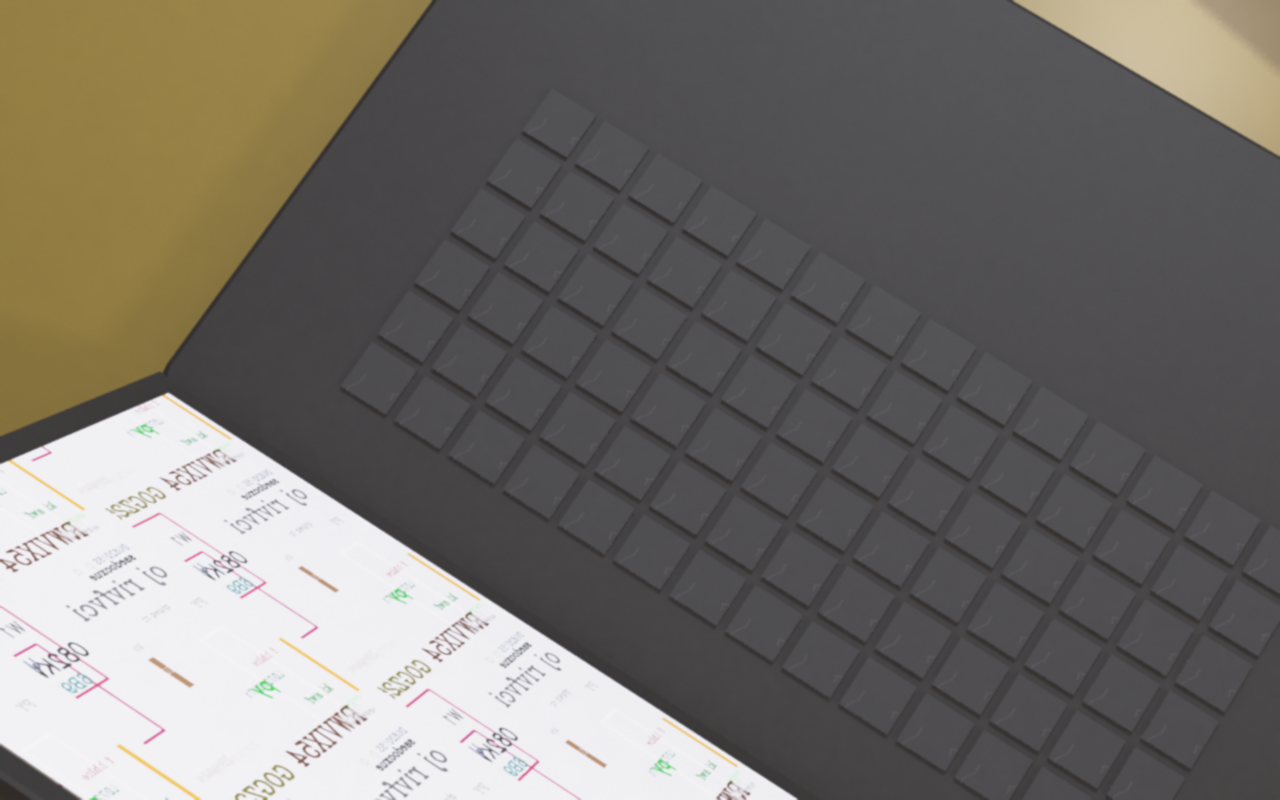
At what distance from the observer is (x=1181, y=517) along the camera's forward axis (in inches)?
31.07

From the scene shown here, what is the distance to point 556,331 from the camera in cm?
80.6

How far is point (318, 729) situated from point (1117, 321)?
278 mm

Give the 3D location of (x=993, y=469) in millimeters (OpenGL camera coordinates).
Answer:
(102, -20, -793)

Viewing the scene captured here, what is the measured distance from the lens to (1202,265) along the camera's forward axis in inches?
31.93

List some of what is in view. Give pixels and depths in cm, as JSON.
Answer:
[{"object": "laptop", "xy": [690, 438], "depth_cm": 79.8}]

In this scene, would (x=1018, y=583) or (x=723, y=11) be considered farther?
(x=723, y=11)

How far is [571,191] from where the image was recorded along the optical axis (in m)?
0.818

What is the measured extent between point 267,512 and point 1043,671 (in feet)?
0.728

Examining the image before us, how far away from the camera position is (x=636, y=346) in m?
0.805

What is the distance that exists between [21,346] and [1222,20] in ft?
1.238

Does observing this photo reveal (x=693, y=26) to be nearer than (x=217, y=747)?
No

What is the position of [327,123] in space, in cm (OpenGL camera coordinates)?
(-9.5, 8.4, -83.9)

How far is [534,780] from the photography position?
69.7 cm

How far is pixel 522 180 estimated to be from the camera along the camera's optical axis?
819mm

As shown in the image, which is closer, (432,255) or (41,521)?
(41,521)

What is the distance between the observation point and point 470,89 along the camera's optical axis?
829mm

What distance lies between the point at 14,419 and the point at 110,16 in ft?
0.429
